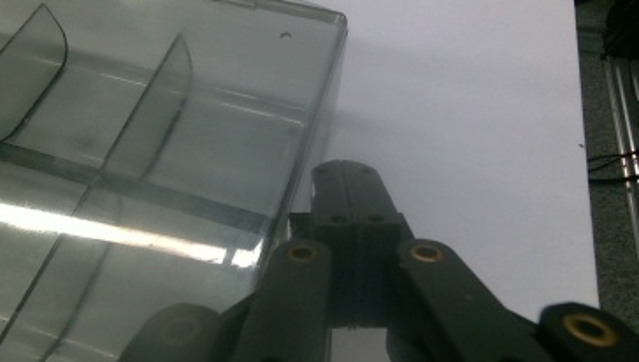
- What's the z-distance of the surface at [255, 192] from the camera? Answer in a sentence.
- The surface at [255, 192] lies at roughly 0.135 m from the camera.
- Could you estimate how far the surface at [109, 264] is from the camera? Answer in a sentence.
- From the lens, the surface at [109, 264] is about 0.118 m away.
- how far the surface at [236, 120] from the surface at [255, 192]
Answer in a sentence.
- The 3D distance between the surface at [236, 120] and the surface at [255, 192] comes to 0.037 m.
- Determine the additional camera distance of the surface at [629, 257] over the surface at [123, 329]. Answer in a sentence.
- In this image, the surface at [629, 257] is behind the surface at [123, 329] by roughly 0.787 m.
